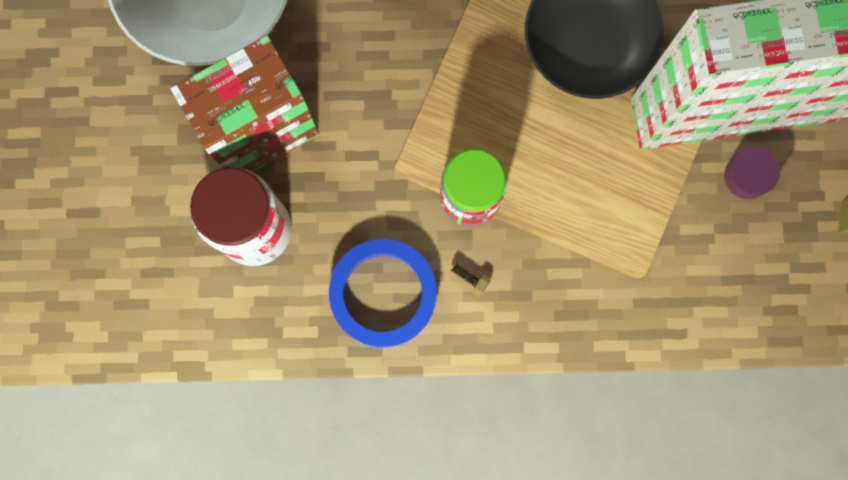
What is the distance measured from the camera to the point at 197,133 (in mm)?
965

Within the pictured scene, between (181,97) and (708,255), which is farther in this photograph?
(708,255)

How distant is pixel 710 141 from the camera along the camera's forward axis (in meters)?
1.13

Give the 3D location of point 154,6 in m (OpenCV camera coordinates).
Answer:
(-0.270, -0.234, 1.133)

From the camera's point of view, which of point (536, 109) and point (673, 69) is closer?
point (673, 69)

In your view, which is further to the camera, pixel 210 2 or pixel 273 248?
pixel 210 2

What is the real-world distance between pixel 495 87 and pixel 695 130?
0.20 metres

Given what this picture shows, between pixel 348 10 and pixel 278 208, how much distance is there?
0.814 ft

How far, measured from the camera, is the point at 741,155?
3.601 ft

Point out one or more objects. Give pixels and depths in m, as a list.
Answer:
- jar (240, 216): 0.968 m
- box (246, 108): 0.968 m

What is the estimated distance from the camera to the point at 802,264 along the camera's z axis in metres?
1.11

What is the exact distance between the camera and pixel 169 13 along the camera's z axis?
113.9 cm

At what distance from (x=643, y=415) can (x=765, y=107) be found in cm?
93.3

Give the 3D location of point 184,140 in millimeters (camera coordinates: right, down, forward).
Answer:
(-239, -99, 1128)

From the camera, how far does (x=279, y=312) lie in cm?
110.6

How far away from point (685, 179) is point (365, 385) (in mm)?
864

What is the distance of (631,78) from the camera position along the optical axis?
3.657 feet

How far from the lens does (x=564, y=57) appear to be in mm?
1132
